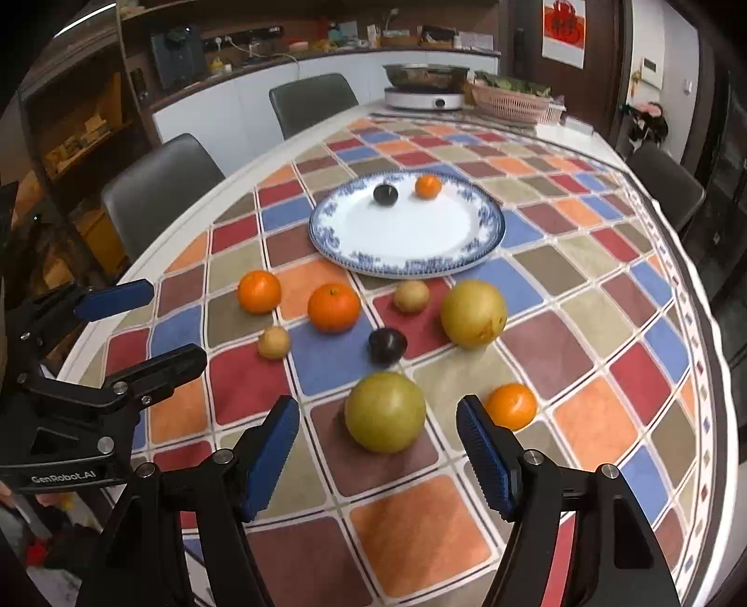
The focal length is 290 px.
Can the hand, opened 10cm, get around the green fruit at [385, 409]? True or false? -> True.
please estimate depth for the small pale yellow fruit at [273, 344] -> 20.0cm.
closer one? the blue-and-white plate at [444, 235] / the green fruit at [385, 409] -> The green fruit.
